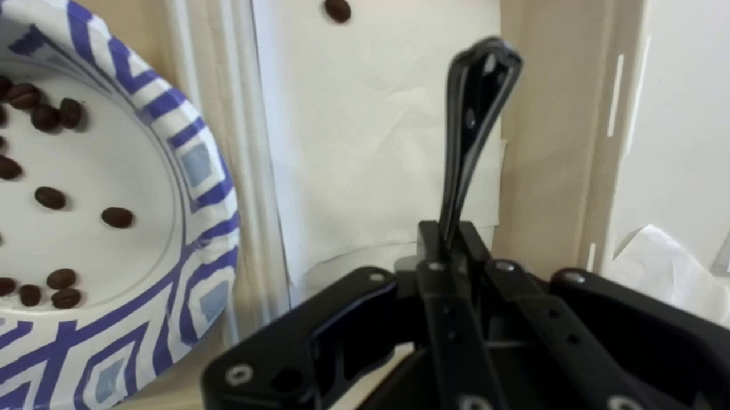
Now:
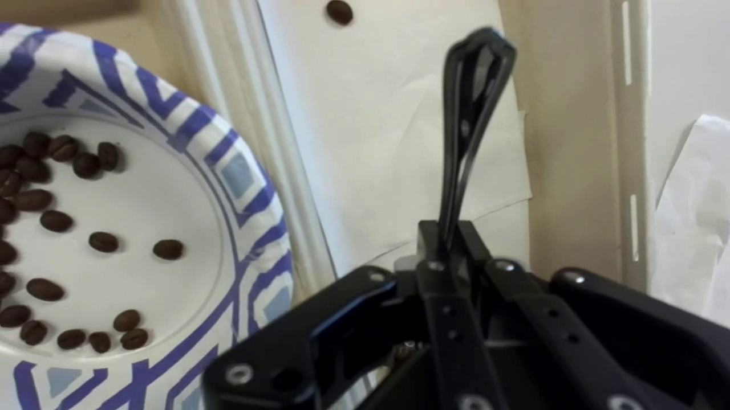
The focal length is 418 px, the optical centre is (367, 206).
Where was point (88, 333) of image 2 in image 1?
[19, 284]
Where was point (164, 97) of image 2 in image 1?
[134, 73]
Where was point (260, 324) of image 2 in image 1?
[193, 312]
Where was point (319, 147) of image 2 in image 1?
[292, 146]
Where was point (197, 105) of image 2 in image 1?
[167, 87]
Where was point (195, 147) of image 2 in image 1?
[159, 128]
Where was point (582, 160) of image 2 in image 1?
[546, 211]
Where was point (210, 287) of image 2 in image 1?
[154, 262]
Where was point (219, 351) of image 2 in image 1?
[149, 328]
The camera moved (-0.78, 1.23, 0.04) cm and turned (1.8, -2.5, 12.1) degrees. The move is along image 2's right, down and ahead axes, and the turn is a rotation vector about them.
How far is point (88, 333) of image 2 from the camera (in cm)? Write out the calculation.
Same point in image 1: (19, 284)
Lens distortion: small
Corrected for the turn = (19, 284) rotated by (-1.8, 2.5, -12.1) degrees = (70, 363)
Disparity in y = 363 - 333 = 30 px
Pixels from centre = 363 - 206 = 157 px
Depth = (focal length * move down - pixels from centre * move ahead) / disparity = (418 * 1.23 - 157 * 0.04) / 30 = (514.14 - 6.28) / 30 = 507.86 / 30 = 16.9 cm
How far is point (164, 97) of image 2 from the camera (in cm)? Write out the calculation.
Same point in image 1: (134, 73)
Lens distortion: small
Corrected for the turn = (134, 73) rotated by (-1.8, 2.5, -12.1) degrees = (138, 138)
Disparity in y = 138 - 97 = 41 px
Pixels from centre = 138 - 206 = -68 px
Depth = (focal length * move down - pixels from centre * move ahead) / disparity = (418 * 1.23 - (-68) * 0.04) / 41 = (514.14 - (-2.72)) / 41 = 516.86 / 41 = 12.6 cm
